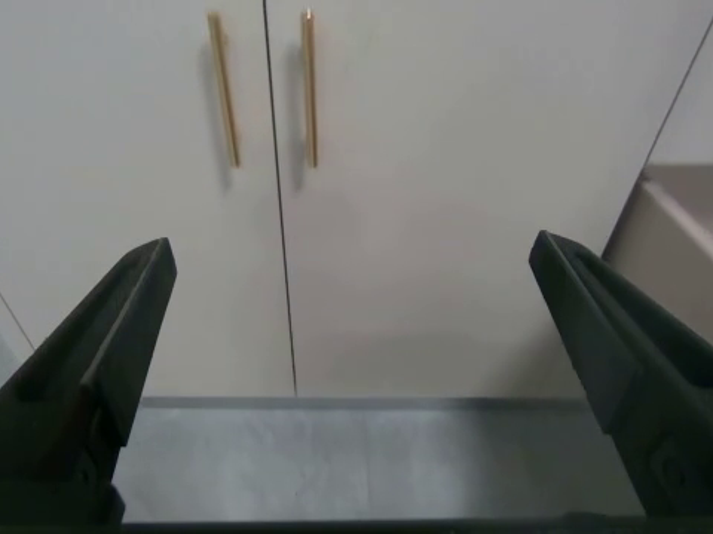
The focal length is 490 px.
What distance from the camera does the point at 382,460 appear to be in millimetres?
830

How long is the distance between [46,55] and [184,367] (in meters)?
0.45

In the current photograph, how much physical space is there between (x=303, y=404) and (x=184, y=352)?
0.916ft

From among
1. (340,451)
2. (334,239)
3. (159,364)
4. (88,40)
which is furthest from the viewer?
(340,451)

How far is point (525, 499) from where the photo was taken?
0.80m

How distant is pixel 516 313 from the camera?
2.146 ft

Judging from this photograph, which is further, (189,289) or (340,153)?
(189,289)

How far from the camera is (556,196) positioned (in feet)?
1.73

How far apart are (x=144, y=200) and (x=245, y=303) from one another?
0.605ft

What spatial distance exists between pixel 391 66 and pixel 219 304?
36.3 cm

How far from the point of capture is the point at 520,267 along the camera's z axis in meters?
0.60

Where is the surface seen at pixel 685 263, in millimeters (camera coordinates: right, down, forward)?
(315, -4, 488)

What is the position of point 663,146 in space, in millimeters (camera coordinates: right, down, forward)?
(298, -118, 493)

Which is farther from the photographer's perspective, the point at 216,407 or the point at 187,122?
the point at 216,407

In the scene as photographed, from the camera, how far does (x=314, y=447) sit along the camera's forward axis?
0.84 metres

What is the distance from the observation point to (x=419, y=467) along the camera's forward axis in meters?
0.82

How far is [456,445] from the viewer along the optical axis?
85.7 cm

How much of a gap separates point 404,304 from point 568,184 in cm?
23.7

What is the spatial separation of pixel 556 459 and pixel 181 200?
0.75m

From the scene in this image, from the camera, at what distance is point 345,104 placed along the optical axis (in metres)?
0.45

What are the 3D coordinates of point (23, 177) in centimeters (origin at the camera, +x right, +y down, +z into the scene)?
(-35.0, -9.5, 47.9)

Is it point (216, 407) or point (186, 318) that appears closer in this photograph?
point (186, 318)

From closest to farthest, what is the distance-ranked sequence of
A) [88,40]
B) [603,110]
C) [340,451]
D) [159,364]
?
[88,40] < [603,110] < [159,364] < [340,451]
